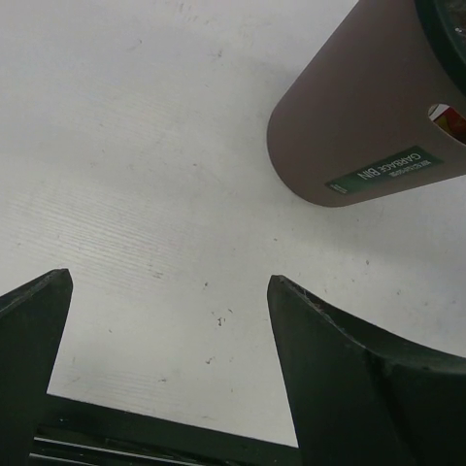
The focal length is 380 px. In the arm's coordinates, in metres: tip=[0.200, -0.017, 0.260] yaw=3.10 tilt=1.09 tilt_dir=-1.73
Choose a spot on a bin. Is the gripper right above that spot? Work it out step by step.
Bin: pixel (357, 116)
Going straight down, the gripper lands at: (121, 298)
Gap right in the picture ≈ 0.167 m
Gap up in the picture ≈ 0.141 m
Picture right, in the arm's axes = (cos(yaw), sin(yaw)) = (cos(3.10), sin(3.10)) = (-0.999, 0.042)
Picture up, in the arm's axes = (-sin(yaw), cos(yaw)) = (-0.042, -0.999)
Move = gap right × picture right + gap up × picture up = 0.167 × (-0.999, 0.042) + 0.141 × (-0.042, -0.999) = (-0.173, -0.134) m
New position = tip + move = (0.200, -0.017) + (-0.173, -0.134) = (0.027, -0.151) m
Distance to move = √((-0.173)² + (-0.134)²) = 0.219 m
Lined up (within 0.02 m)? 0.219 ≥ 0.02, so no
